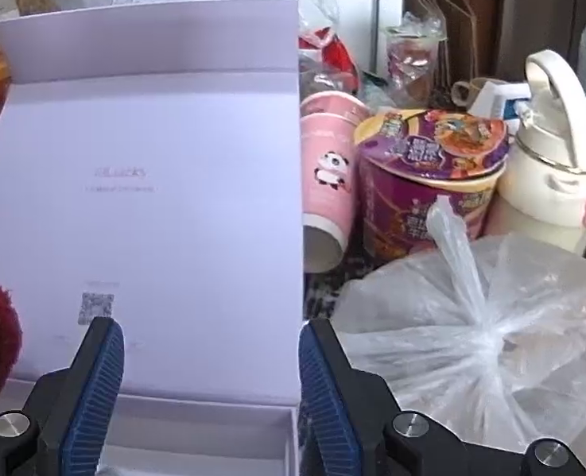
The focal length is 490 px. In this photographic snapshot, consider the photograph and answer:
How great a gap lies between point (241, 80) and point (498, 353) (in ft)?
0.779

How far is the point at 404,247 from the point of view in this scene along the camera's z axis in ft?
1.268

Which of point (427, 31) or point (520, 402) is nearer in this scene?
point (520, 402)

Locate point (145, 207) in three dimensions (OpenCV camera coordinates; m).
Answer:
(-0.086, -0.017, 0.278)

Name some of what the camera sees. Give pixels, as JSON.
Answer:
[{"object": "open white box", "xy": [285, 469]}]

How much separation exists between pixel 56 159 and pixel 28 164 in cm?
2.1

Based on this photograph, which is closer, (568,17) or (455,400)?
(455,400)

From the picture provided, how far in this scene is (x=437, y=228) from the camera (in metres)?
0.268

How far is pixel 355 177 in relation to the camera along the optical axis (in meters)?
0.415

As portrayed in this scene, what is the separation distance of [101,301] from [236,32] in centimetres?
19.6

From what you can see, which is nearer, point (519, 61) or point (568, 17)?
point (568, 17)

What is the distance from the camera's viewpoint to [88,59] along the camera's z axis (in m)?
0.315

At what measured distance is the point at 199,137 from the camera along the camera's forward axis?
0.301m

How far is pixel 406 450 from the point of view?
0.080 metres

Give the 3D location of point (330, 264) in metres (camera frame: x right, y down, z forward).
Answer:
(0.031, 0.021, 0.400)

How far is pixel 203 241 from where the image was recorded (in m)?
0.270

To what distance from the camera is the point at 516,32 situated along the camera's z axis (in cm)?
304.6

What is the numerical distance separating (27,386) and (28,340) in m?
0.026
